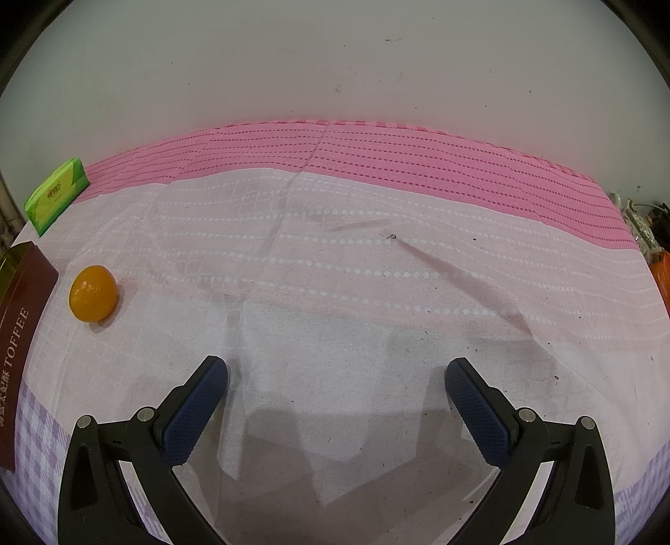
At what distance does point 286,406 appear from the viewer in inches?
3.82

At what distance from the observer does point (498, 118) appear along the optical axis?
0.24m

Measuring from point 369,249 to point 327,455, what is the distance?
0.11m

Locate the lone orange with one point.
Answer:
(93,294)

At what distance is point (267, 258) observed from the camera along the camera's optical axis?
145mm

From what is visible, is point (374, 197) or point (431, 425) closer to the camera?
point (431, 425)

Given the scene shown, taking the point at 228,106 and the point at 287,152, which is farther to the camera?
the point at 228,106

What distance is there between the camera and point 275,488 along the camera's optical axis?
0.08m

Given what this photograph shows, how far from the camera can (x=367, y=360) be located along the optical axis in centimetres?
11.1

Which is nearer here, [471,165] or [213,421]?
[213,421]

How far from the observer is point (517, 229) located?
17.4cm

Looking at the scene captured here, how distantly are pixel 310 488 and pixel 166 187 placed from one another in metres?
0.27

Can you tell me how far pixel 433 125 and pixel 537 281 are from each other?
238 mm

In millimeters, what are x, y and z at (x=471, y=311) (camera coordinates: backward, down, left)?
(-123, 14, -71)

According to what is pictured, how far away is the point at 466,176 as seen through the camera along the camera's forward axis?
21.5 centimetres

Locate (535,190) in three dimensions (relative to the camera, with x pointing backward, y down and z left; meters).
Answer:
(-0.213, -0.107, -0.227)

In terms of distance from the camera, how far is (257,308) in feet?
0.40

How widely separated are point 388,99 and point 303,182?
186mm
